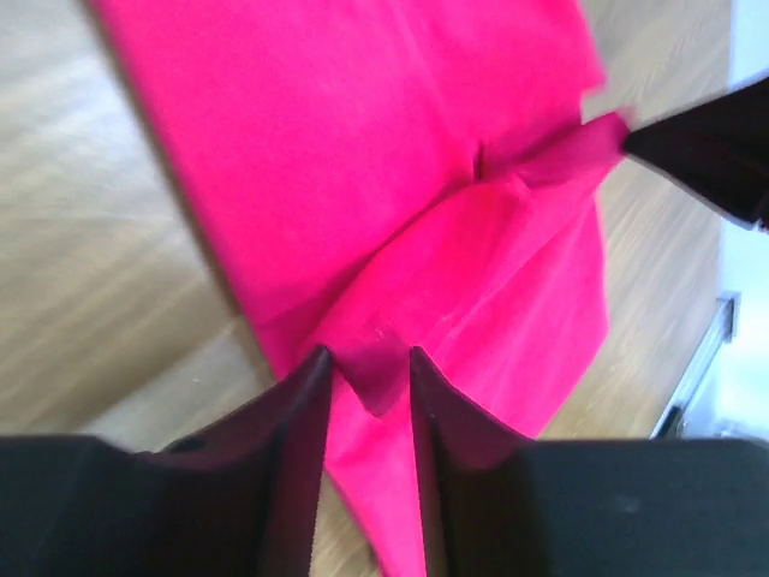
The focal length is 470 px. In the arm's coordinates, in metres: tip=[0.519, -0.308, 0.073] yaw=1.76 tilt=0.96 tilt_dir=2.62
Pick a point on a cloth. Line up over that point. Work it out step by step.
Cloth: at (367, 356)
Spot straight below the gripper: (339, 343)
Error right in the picture ≈ 0.008 m
Error up in the picture ≈ -0.005 m
Picture right, in the arm's axes = (cos(yaw), sin(yaw)) = (cos(1.76), sin(1.76)) = (-0.188, 0.982)
Picture up, in the arm's axes = (-sin(yaw), cos(yaw)) = (-0.982, -0.188)
Move = error right * picture right + error up * picture up = 0.008 * (-0.188, 0.982) + (-0.005) * (-0.982, -0.188) = (0.003, 0.009) m
New position = tip + move = (0.519, -0.308) + (0.003, 0.009) = (0.522, -0.299) m
Length of the move = sqrt(0.003^2 + 0.009^2) = 0.009 m
Lined up to begin with (within 0.02 m)? 0.009 < 0.02, so yes
